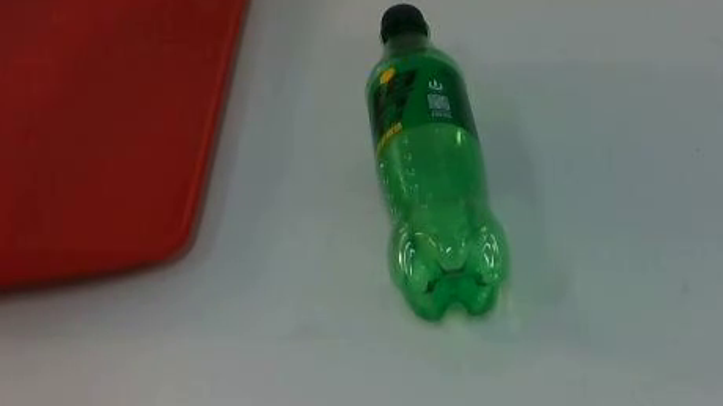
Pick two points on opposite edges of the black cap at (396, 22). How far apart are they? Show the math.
Physical size: about 2.8 cm
Edge pixels: (380, 25), (424, 18)
Apparent size = sqrt((424 - 380)^2 + (25 - 18)^2) = 45 px
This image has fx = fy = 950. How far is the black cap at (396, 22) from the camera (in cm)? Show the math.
Distance from the camera = focal length * physical size / apparent size = 950 * 2.8 / 45 = 59.1 cm
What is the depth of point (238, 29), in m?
0.67
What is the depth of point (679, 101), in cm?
61.4
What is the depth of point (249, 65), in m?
0.66
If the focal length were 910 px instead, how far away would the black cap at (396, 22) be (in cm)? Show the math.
Distance from the camera = focal length * physical size / apparent size = 910 * 2.8 / 45 = 56.6 cm
